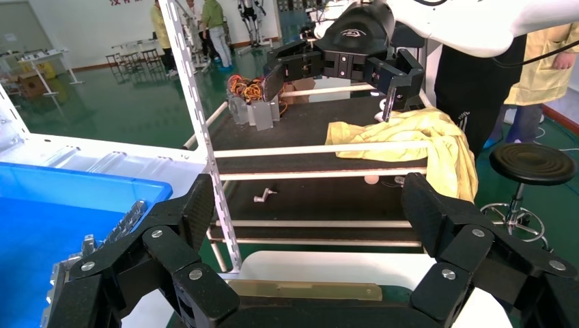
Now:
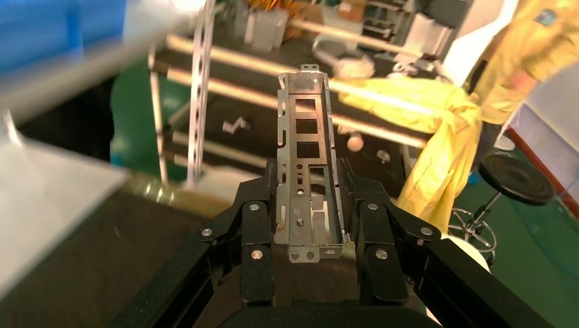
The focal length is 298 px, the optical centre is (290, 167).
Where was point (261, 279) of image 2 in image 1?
on the gripper
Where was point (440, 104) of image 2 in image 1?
[422, 132]
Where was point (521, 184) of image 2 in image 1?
[539, 169]
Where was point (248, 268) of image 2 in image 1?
on the gripper
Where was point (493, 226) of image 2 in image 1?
[538, 211]
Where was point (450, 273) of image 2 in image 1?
on the gripper
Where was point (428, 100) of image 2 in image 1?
[410, 131]
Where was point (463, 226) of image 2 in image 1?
[503, 219]
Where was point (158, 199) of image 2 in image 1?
hidden
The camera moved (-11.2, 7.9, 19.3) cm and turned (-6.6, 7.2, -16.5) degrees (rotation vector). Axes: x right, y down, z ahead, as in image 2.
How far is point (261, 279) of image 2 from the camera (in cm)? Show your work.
In image 1: it moves with the camera, so can't triangulate
Depth ≈ 8.6 cm
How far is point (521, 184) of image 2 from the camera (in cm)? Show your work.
In image 1: (539, 169)
Lens distortion: small
With the camera's turn undone = (539, 169) rotated by (6.6, -7.2, 16.5) degrees = (475, 196)
Parallax in x = 475 − 521 = -46 px
Pixels from centre = 475 − 290 = 185 px
Depth = (focal length × move right − pixels from centre × move ahead) ÷ parallax = (298 × (-11.2) − 185 × 19.3) ÷ (-46) = (-3337.6 − 3570.5) ÷ (-46) = -6908.1 ÷ (-46) = 150.2 cm
